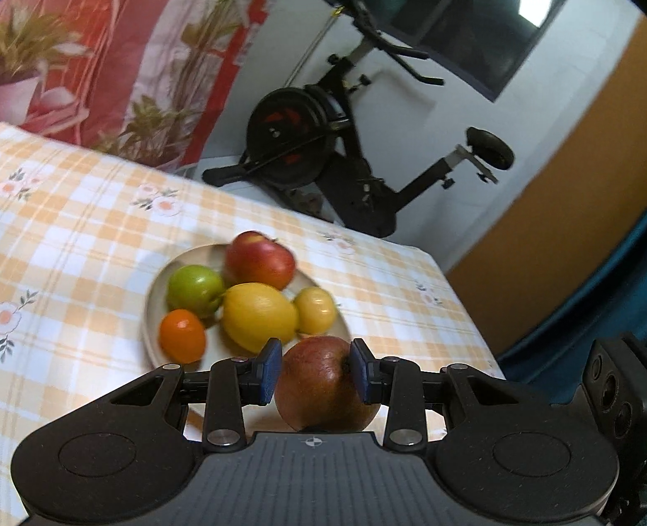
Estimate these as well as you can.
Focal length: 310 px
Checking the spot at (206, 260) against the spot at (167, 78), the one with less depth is the spot at (206, 260).
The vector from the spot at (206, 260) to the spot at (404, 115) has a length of 1319 mm.
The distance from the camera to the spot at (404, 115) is 1299 mm.
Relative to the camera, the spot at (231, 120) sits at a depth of 1369 mm.
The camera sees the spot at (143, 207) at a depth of 312 mm.
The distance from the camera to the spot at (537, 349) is 759 mm.
